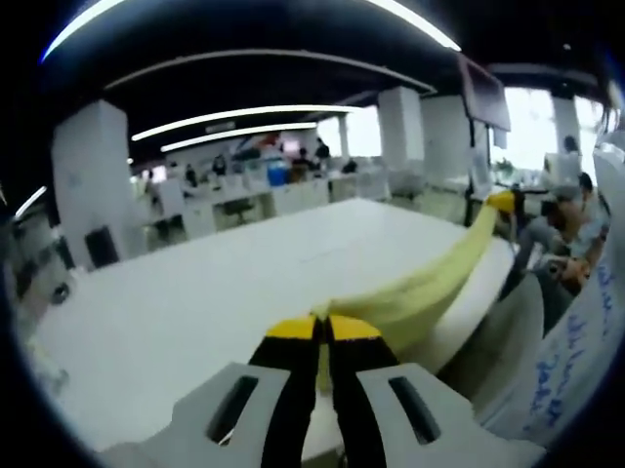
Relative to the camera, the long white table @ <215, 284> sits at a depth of 635 mm.
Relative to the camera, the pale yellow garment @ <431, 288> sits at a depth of 175 mm.
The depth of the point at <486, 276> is 487 mm.
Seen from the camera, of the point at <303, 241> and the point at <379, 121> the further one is the point at <379, 121>.
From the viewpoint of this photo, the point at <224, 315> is 490 mm away.
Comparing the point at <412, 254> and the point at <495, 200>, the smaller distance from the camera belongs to the point at <495, 200>.
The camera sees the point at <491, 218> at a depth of 242 mm.
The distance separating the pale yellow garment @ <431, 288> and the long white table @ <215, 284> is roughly 672 mm.
